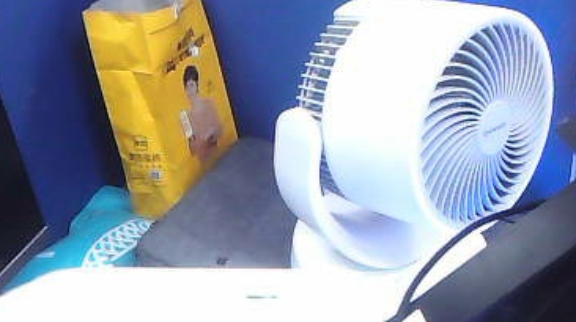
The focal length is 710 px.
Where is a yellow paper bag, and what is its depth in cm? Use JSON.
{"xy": [150, 33], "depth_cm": 80.7}
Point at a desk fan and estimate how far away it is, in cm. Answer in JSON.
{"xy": [411, 137], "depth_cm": 53.8}
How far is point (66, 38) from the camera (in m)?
0.899
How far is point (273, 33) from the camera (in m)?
0.904
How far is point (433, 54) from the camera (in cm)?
54.0
